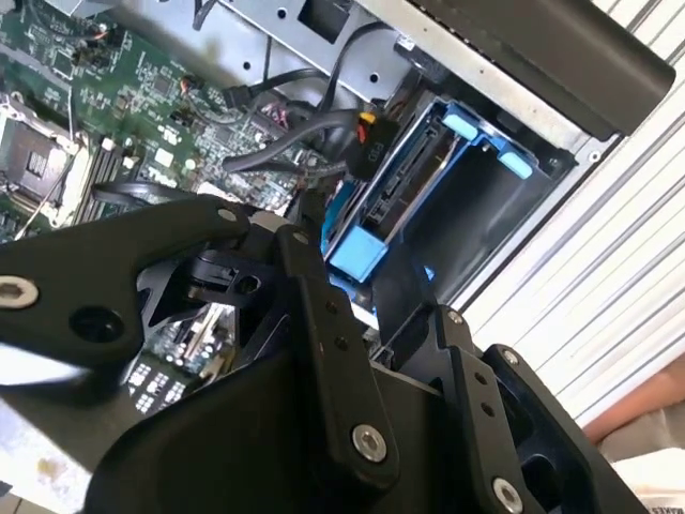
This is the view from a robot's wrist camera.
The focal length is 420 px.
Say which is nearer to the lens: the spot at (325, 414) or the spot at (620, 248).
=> spot at (325, 414)
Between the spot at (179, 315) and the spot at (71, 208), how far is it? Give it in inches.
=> 13.8
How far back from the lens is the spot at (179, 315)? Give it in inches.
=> 3.9
